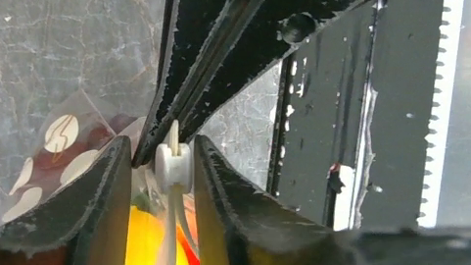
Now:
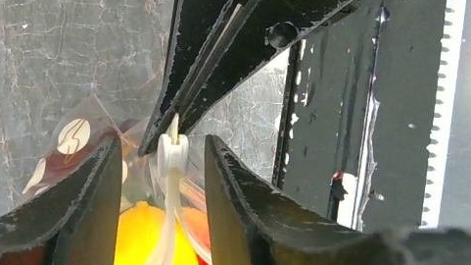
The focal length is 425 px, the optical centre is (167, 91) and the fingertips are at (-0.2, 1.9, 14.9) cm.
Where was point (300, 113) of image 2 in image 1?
[295, 104]
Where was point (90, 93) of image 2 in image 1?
[78, 88]
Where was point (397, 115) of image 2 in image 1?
[395, 105]
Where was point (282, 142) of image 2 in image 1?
[278, 135]
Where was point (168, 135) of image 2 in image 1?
[167, 145]
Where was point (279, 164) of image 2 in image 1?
[275, 157]
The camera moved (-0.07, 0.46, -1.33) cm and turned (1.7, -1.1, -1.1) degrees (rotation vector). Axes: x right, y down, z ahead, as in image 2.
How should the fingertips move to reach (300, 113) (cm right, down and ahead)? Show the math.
Match in image 1: (295, 104)
Lens distortion: small
Corrected for the turn = (295, 104) rotated by (-1.7, 1.1, 1.1) degrees = (304, 119)
Shift in y = 119 - 113 = 6 px, too small to triangulate
Depth ~ 34.7 cm
Right of the camera = (x - centre x) * depth / focal length = (300 - 167) * 34.7 / 425 = 10.9 cm
Down from the camera = (y - centre y) * depth / focal length = (113 - 91) * 34.7 / 425 = 1.8 cm
Offset = (right, down, depth) - fingertips = (10.9, 1.8, 34.7) - (-0.2, 1.9, 14.9) = (11.1, -0.1, 19.8) cm
Between the fingers? no
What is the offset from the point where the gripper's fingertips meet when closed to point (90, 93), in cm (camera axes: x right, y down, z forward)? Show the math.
Match in image 1: (78, 88)
Lens distortion: small
Corrected for the turn = (78, 88) rotated by (-1.7, 1.1, 1.1) degrees = (86, 99)
Shift in y = 99 - 93 = 6 px, too small to triangulate
Depth ~ 35.4 cm
Right of the camera = (x - centre x) * depth / focal length = (90 - 167) * 35.4 / 425 = -6.4 cm
Down from the camera = (y - centre y) * depth / focal length = (93 - 91) * 35.4 / 425 = 0.2 cm
Offset = (right, down, depth) - fingertips = (-6.4, 0.2, 35.4) - (-0.2, 1.9, 14.9) = (-6.2, -1.7, 20.5) cm
Between the fingers? no
